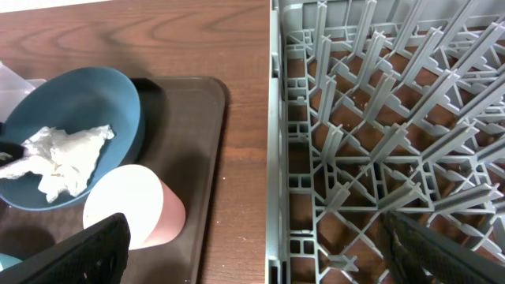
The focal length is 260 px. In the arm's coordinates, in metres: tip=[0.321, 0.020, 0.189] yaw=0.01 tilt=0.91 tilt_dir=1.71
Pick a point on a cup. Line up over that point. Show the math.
Cup: at (130, 192)
Spot straight below the gripper: (272, 251)
Error right in the image ≈ -0.128 m
Error up in the image ≈ 0.049 m
Image right, in the arm's axes = (cos(yaw), sin(yaw)) = (cos(0.01), sin(0.01)) = (1.000, 0.010)
Image up, in the arm's axes = (-sin(yaw), cos(yaw)) = (-0.010, 1.000)
Move = error right × image right + error up × image up = -0.128 × (1.000, 0.010) + 0.049 × (-0.010, 1.000) = (-0.128, 0.048) m
Target = tip + move = (0.321, 0.020) + (-0.128, 0.048) = (0.193, 0.068) m
Distance to move = √((-0.128)² + 0.048²) = 0.137 m
Lined up before moving (within 0.02 m)? 0.137 ≥ 0.02, so no
